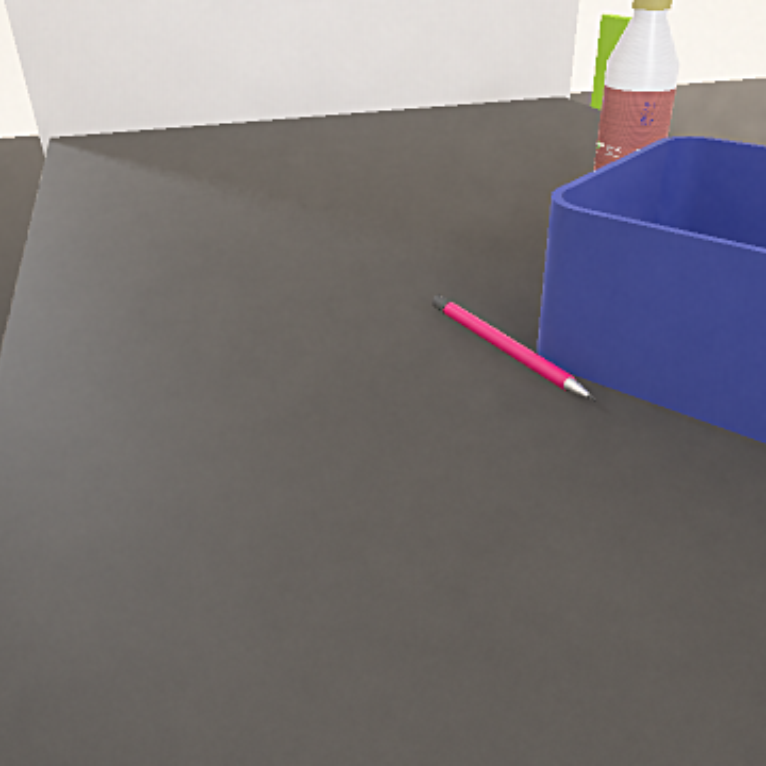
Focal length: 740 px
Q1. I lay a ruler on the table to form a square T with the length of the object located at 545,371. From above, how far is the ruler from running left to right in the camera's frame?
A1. 30°

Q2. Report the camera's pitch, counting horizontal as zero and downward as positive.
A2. 32°

